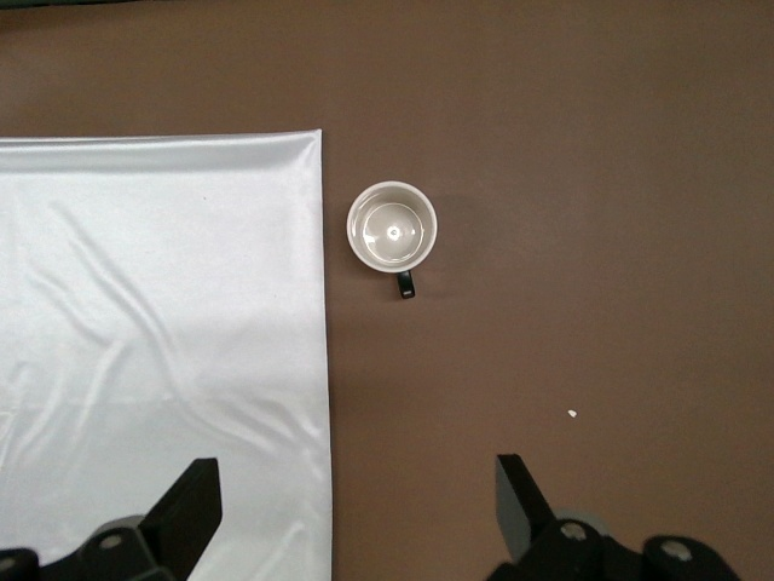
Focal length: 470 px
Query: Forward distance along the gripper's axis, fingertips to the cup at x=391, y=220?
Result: 417 mm
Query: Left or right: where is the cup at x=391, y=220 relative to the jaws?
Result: Right
